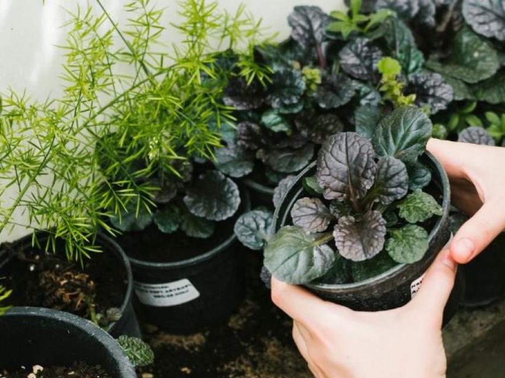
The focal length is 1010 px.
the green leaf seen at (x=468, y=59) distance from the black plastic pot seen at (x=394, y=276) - 38.3 centimetres
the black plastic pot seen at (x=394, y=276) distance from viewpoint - 73.3 centimetres
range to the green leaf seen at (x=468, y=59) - 103.6 centimetres
